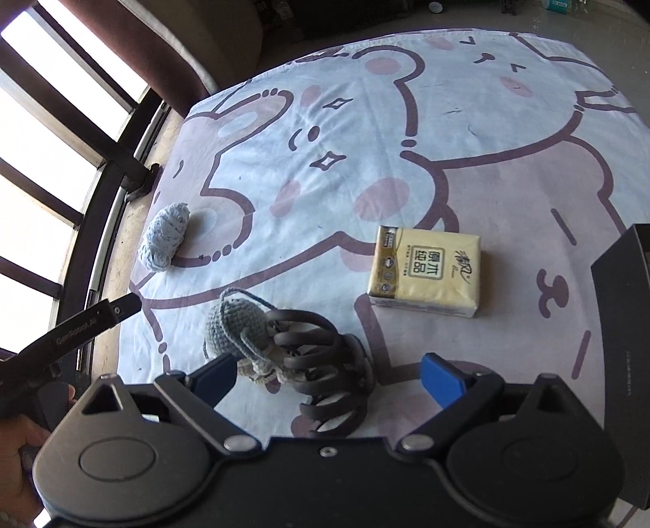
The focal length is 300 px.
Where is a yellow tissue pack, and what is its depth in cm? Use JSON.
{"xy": [423, 270], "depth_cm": 19.2}
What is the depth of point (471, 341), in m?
0.19
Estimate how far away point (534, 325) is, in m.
0.18
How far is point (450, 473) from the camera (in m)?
0.04
